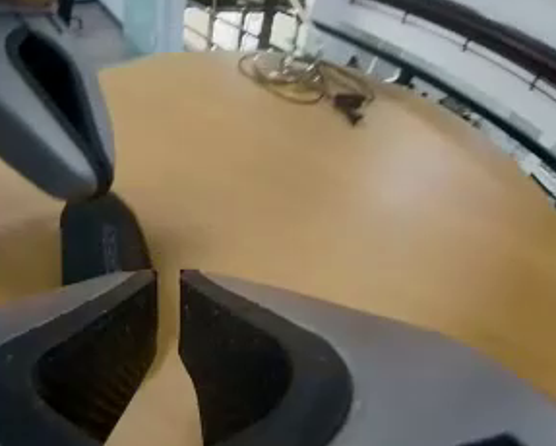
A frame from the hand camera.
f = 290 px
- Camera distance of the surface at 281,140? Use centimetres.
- 43.9cm.
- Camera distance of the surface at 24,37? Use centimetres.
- 8.1cm.
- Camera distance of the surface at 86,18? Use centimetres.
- 225.2cm.
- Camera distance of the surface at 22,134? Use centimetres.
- 8.0cm.
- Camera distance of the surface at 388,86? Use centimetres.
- 71.3cm.
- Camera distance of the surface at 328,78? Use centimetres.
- 62.3cm.
